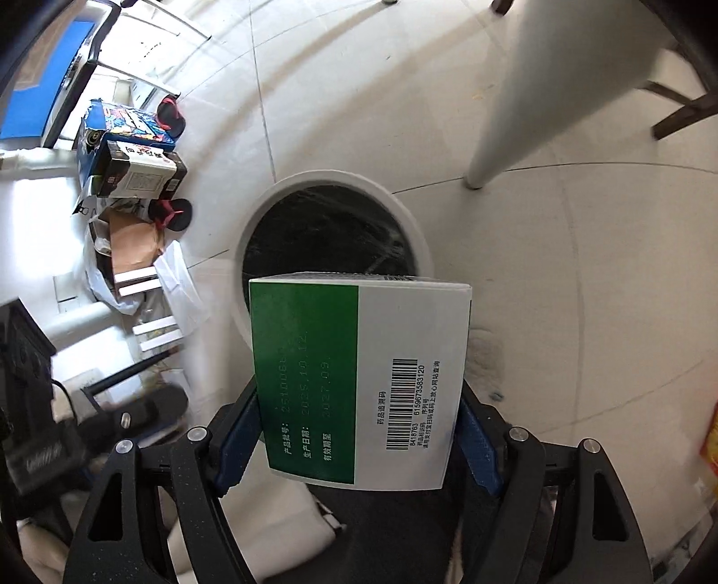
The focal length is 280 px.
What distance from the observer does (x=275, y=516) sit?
0.45 m

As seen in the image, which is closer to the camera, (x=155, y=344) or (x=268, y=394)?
(x=268, y=394)

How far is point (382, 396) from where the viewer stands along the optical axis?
8.7 centimetres

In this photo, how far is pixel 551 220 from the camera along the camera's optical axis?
0.40m

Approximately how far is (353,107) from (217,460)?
598 millimetres

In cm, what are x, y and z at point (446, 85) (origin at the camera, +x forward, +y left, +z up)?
(39.5, -17.6, 43.1)

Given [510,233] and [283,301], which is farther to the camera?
[510,233]

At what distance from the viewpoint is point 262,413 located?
93 mm

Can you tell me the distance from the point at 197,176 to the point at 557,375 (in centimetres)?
100.1

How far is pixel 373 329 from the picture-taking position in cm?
8.5

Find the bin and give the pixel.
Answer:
(418,234)

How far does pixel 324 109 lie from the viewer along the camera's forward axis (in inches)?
18.75

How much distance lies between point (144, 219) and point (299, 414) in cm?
92.4

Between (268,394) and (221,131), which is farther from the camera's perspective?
(221,131)

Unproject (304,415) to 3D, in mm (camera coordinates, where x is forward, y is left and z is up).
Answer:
(91, 18, -39)

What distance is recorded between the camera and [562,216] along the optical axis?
39.3cm

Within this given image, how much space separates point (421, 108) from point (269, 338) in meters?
0.54

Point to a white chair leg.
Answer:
[507, 99]

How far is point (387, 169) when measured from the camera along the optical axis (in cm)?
47.3
